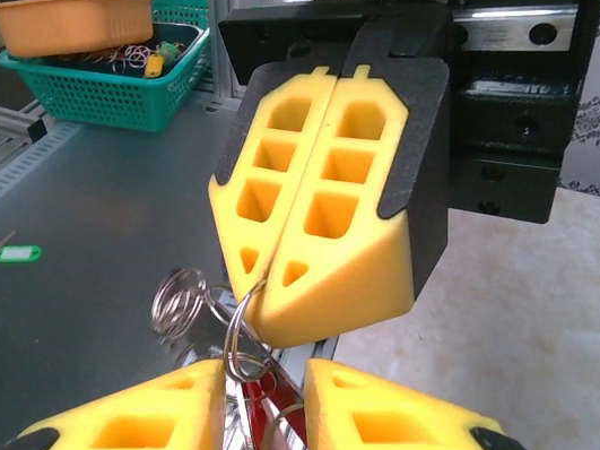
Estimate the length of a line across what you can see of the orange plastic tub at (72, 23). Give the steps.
True span ≈ 21.0 cm
Opposite edges: (1, 31), (150, 15)
Span in pixels = √((150 - 1)² + (31 - 15)²) = 150 px
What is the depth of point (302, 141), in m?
0.109
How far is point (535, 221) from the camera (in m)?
0.136
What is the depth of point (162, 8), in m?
0.845
